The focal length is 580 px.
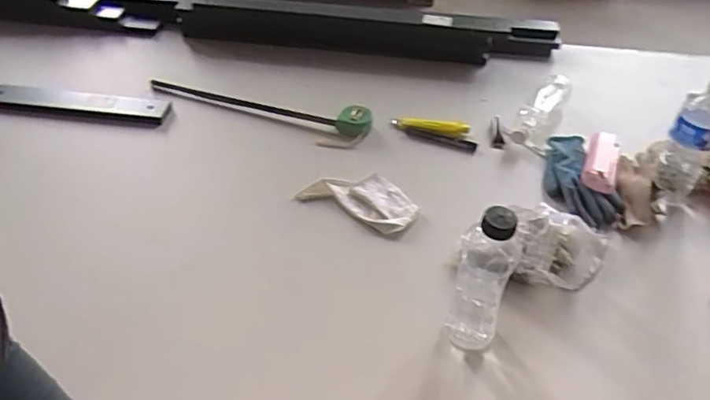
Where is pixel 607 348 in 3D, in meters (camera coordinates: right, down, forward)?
(0.350, 0.206, 0.807)

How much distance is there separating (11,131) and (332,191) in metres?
0.670

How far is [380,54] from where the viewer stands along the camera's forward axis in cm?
141.7

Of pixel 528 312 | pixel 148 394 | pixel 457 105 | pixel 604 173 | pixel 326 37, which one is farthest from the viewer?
pixel 326 37

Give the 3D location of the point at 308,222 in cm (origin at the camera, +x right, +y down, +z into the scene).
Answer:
(-7.8, 3.8, 98.2)

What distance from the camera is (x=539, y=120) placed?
1169 millimetres

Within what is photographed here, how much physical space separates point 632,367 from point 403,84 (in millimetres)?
771

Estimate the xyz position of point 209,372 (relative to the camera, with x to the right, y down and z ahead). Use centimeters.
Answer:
(-19.4, 22.9, 77.5)

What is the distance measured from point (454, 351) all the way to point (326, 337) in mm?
180

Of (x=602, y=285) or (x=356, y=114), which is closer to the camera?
(x=602, y=285)

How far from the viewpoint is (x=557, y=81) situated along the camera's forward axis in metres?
1.207

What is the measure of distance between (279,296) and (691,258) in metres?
0.655

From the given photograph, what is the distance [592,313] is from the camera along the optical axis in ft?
2.784

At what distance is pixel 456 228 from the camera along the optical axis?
0.939 m

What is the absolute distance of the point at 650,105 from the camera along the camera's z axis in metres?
1.277

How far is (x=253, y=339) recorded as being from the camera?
32.46 inches

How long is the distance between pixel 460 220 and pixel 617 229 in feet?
0.862

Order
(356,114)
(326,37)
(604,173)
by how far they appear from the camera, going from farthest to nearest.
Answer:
(326,37) > (356,114) > (604,173)

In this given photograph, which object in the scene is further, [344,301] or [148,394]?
[344,301]

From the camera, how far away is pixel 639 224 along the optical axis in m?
0.978

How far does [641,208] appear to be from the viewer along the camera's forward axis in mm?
992

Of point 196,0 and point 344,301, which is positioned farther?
point 196,0

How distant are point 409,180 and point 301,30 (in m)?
0.589
